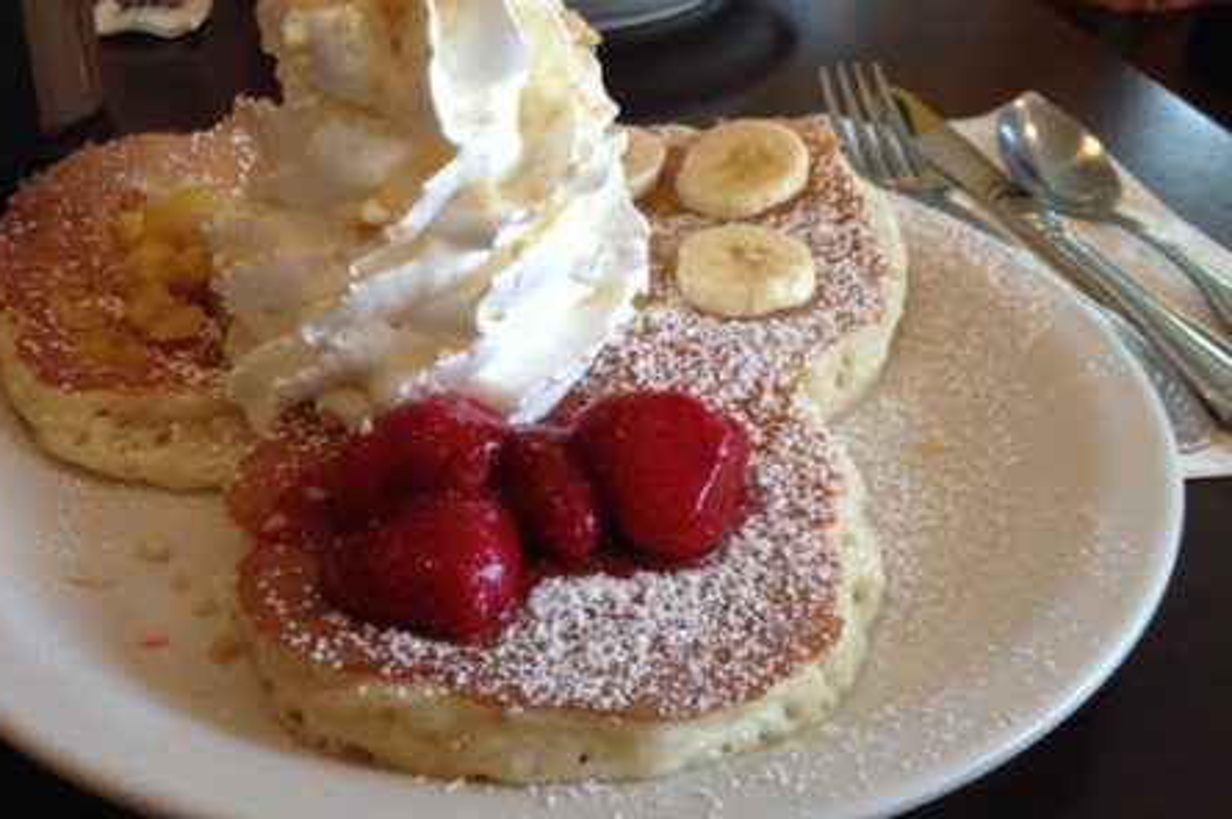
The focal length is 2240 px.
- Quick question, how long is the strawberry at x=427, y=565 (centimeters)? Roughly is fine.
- around 4 centimeters
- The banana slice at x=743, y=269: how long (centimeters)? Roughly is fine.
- around 3 centimeters
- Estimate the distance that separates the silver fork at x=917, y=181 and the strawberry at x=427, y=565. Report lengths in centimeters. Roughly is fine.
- around 25 centimeters
